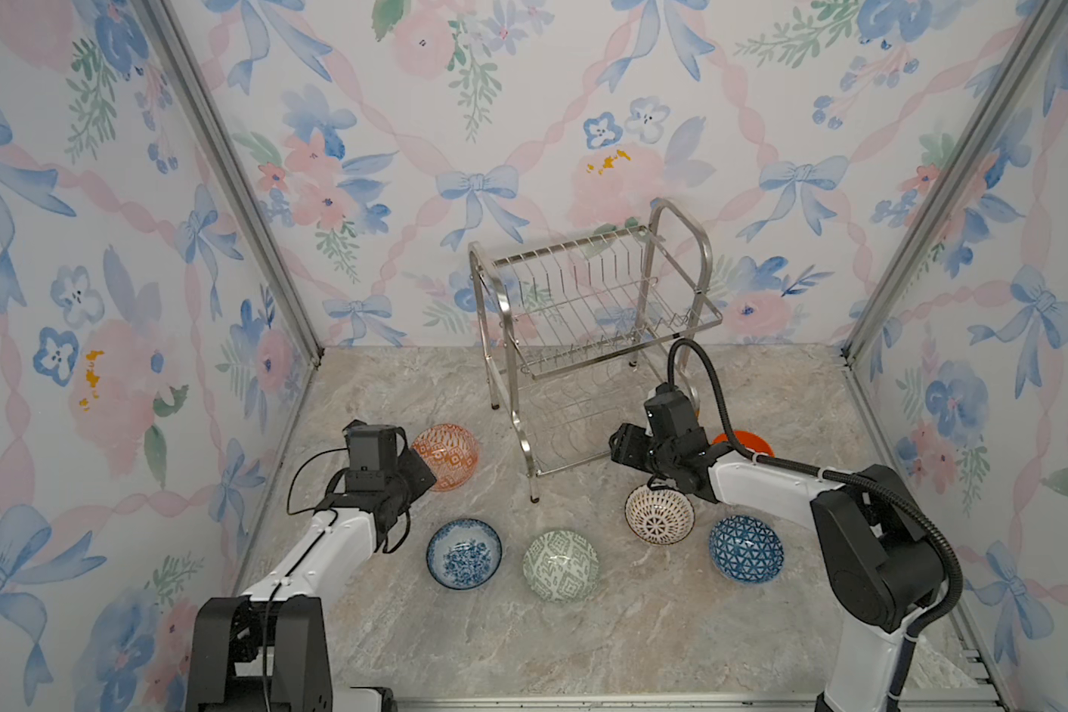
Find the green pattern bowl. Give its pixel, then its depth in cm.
(568, 574), 90.3 cm
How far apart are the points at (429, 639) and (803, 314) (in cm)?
96.2
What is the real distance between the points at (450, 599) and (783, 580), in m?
0.533
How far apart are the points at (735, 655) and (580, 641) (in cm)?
22.9
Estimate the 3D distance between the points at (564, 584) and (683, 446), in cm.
30.2
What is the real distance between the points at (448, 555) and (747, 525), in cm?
49.0
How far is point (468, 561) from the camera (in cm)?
92.0
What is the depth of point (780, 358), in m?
1.214
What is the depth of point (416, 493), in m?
0.829
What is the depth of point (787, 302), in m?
1.171
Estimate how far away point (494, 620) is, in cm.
87.0
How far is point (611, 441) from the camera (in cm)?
96.9
